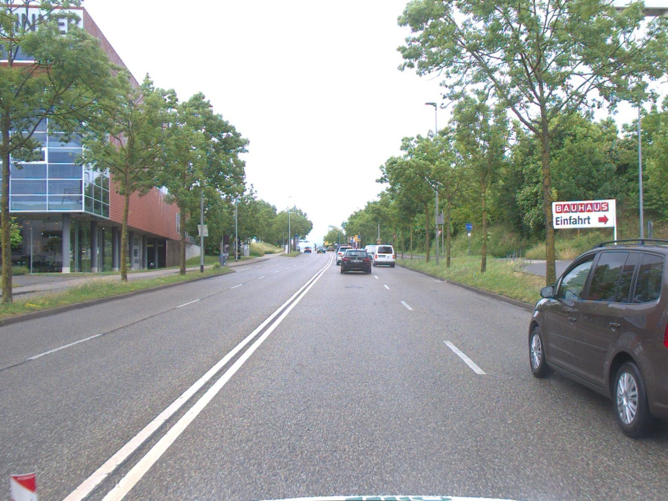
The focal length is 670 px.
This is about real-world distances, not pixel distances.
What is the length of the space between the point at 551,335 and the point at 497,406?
158 centimetres

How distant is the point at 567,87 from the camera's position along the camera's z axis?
19.1 meters

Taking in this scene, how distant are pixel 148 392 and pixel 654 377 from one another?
5.17 m

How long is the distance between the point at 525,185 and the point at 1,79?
46276 mm

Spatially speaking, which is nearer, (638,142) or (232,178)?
(232,178)

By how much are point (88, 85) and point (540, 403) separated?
1621 centimetres

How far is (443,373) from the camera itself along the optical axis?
8515 mm

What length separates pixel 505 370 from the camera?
8.61 m

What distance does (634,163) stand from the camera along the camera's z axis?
47.4 m

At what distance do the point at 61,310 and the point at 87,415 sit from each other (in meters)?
13.8

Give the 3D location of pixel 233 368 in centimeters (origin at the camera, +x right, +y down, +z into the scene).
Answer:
(-127, 144, 866)

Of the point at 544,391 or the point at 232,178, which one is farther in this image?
the point at 232,178

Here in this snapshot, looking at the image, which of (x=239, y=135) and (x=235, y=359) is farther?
(x=239, y=135)

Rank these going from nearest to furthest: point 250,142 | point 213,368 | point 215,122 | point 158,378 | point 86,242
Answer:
point 158,378, point 213,368, point 215,122, point 250,142, point 86,242

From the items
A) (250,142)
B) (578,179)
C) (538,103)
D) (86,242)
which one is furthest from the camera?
(86,242)

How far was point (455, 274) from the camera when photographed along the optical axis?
3271cm

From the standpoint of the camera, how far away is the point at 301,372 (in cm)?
850

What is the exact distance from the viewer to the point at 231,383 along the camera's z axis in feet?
25.3

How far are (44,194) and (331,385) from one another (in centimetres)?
4647

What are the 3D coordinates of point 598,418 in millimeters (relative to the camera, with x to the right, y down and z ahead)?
(2459, 1489, 6175)

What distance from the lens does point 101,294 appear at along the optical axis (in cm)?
2378

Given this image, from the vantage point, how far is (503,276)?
81.7 ft

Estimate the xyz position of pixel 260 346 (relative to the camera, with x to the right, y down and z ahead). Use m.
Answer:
(-1.15, 1.44, 10.67)
